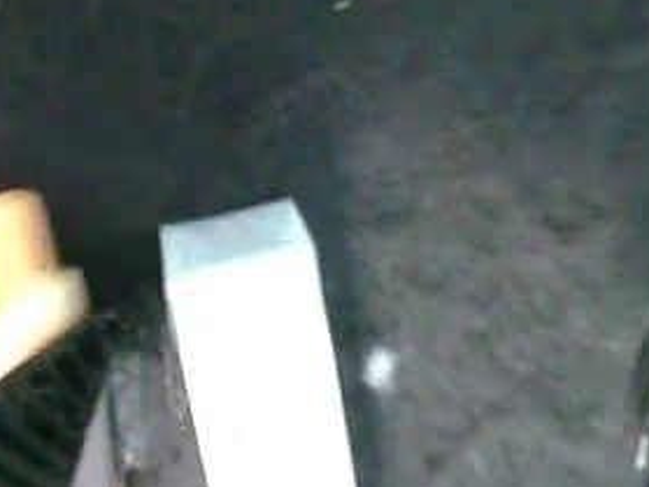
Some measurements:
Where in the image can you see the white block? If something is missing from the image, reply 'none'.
(268, 471)
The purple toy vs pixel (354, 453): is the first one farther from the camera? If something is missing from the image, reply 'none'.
none
